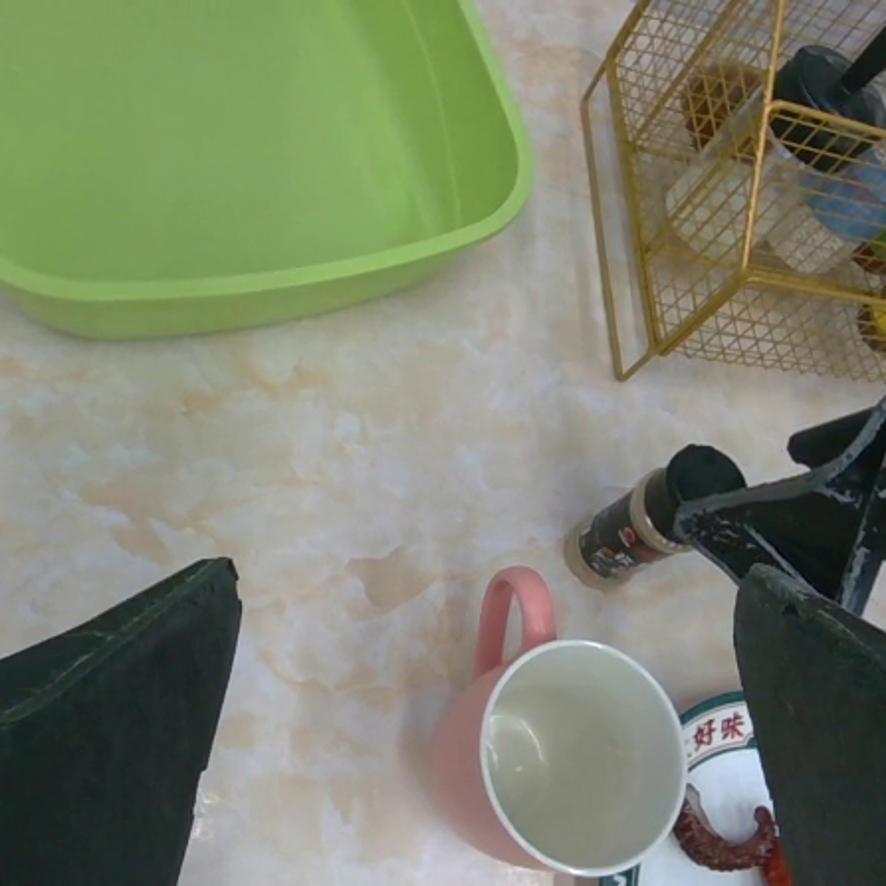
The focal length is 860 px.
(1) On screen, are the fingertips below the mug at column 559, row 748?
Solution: No.
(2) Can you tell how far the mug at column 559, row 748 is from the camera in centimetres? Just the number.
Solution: 37.7
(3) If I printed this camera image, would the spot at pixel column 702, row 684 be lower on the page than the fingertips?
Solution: Yes.
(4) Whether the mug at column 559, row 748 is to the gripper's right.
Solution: Yes.
